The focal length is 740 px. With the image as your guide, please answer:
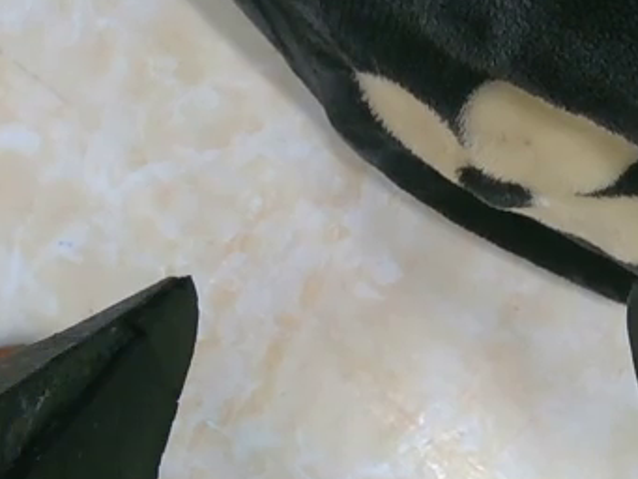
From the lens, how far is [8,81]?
1.219 ft

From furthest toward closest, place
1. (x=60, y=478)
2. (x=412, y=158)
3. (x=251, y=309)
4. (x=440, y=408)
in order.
(x=251, y=309)
(x=440, y=408)
(x=412, y=158)
(x=60, y=478)

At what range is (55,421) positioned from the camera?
0.332 feet

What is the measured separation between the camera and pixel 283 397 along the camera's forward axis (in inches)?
13.10

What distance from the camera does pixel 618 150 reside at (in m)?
0.150

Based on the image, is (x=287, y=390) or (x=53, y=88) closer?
(x=287, y=390)

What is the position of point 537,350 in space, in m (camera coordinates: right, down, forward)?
(0.093, 0.048, 0.306)

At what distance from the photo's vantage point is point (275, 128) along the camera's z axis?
33.8cm

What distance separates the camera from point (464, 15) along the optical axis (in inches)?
5.18

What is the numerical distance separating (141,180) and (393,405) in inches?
6.07

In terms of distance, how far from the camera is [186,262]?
346mm

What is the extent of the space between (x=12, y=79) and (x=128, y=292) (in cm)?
11.9

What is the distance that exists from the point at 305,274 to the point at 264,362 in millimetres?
43

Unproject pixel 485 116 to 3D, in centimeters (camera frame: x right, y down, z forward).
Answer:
(3.7, -2.7, 15.8)

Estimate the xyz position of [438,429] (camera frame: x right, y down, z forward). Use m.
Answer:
(0.052, 0.082, 0.316)

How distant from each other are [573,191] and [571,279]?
0.378 feet

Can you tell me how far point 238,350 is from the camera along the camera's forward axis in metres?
0.339

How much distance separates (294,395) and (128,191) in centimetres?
12.1

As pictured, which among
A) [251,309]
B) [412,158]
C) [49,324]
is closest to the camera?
[412,158]

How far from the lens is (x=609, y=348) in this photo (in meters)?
0.299

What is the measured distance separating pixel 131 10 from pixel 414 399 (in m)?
0.224

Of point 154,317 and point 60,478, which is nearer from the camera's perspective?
point 60,478

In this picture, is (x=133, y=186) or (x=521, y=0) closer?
(x=521, y=0)
